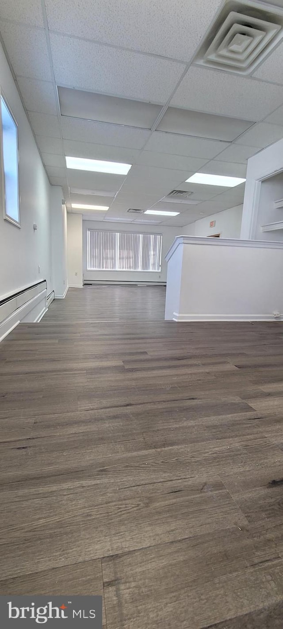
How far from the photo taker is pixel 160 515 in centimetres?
78

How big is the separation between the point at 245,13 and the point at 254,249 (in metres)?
2.28

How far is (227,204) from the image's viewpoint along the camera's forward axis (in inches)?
277

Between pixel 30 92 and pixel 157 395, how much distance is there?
331 cm

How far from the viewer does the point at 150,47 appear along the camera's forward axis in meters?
2.12

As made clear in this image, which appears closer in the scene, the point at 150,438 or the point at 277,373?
the point at 150,438

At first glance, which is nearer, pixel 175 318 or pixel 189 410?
pixel 189 410

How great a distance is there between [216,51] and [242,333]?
2640 millimetres

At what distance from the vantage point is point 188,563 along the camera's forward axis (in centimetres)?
66

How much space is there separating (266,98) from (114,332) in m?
2.93

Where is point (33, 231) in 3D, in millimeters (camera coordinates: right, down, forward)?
(-1573, -1210, 3777)

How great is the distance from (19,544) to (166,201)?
7.49 metres

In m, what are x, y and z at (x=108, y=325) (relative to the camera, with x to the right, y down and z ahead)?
(-0.40, 0.14, 3.19)

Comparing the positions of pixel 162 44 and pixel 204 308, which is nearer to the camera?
pixel 162 44

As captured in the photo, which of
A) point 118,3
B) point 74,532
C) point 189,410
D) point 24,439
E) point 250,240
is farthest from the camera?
point 250,240

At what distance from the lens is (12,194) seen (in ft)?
8.52

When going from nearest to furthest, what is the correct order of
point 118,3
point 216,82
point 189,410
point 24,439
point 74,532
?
point 74,532, point 24,439, point 189,410, point 118,3, point 216,82

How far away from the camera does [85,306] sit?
554 centimetres

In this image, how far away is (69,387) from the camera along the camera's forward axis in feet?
5.08

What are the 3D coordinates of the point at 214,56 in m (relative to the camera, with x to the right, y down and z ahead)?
(0.61, -2.18, 2.19)

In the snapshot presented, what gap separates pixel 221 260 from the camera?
138 inches

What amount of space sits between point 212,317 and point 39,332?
2.23 metres

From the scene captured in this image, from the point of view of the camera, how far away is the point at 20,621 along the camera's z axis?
0.56m
